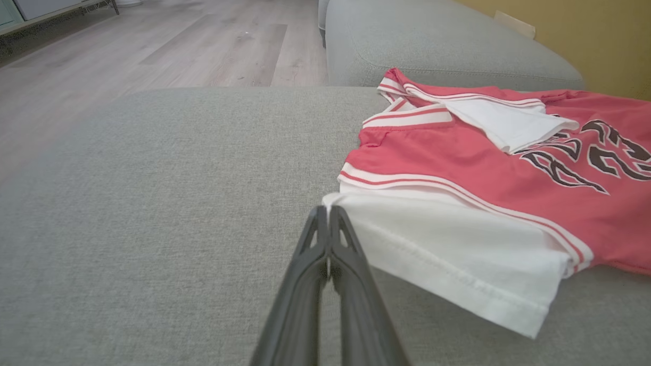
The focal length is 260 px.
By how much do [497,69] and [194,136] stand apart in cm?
59.2

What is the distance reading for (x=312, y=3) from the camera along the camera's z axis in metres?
2.73

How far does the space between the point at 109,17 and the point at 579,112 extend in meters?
3.02

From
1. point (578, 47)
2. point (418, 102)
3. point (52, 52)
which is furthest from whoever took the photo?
point (52, 52)

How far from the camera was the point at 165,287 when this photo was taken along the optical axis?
139 mm

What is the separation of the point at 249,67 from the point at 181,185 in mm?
1351

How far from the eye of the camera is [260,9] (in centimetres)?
245.5

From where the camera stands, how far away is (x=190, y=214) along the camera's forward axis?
175 mm

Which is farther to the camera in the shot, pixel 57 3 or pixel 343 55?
pixel 57 3

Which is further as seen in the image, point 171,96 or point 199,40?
point 199,40

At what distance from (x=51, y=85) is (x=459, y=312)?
5.817ft

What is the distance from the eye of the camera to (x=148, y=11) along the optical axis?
7.438 feet

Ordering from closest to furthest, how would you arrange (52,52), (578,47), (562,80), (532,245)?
(532,245)
(562,80)
(578,47)
(52,52)

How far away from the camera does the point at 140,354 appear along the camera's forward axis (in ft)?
0.38

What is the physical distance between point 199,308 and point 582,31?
96.4 cm

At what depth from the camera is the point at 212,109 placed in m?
0.29

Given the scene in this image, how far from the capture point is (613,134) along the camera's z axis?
23.4 centimetres

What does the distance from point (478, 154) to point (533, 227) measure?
85 millimetres

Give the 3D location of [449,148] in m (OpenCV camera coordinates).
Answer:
(0.100, -0.028, 0.209)

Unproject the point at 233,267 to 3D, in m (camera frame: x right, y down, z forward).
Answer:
(-0.053, 0.049, 0.147)

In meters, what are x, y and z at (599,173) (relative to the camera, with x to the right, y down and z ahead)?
(0.223, -0.008, 0.200)

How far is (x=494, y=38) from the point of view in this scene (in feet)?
2.07

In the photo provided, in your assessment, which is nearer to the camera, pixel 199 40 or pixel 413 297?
pixel 413 297
